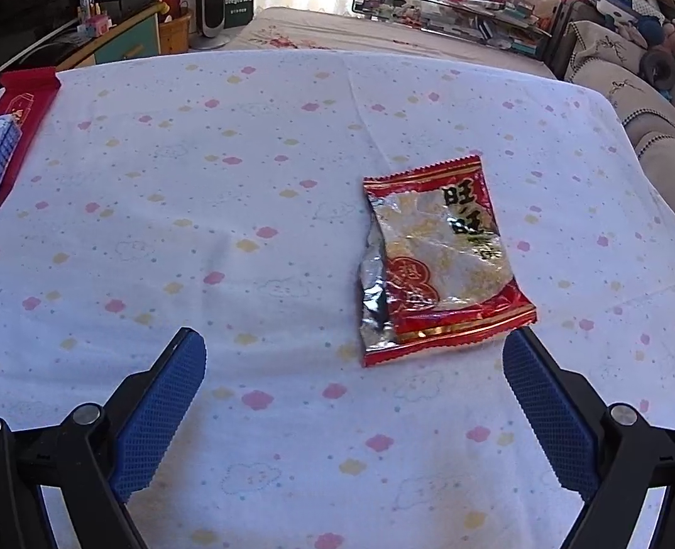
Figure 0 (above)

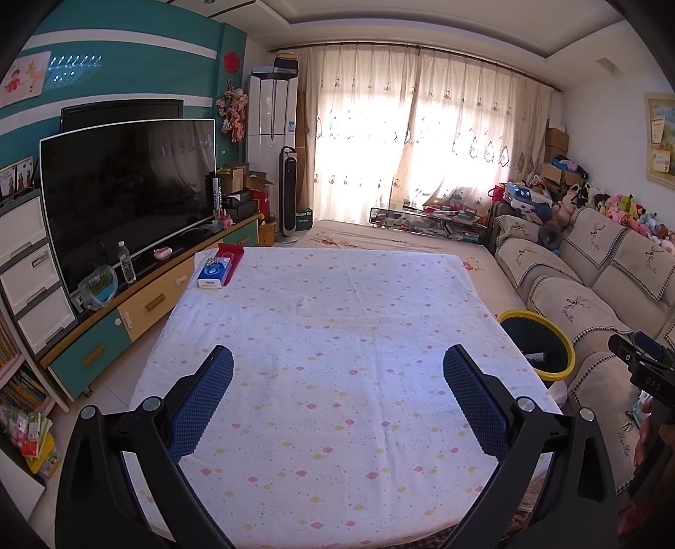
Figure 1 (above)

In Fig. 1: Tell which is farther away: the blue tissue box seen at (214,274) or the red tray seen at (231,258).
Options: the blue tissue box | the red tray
the red tray
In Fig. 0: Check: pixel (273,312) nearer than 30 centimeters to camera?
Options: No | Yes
Yes
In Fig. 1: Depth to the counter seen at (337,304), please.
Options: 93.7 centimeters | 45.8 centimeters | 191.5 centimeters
45.8 centimeters
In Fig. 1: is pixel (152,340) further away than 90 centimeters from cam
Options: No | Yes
Yes
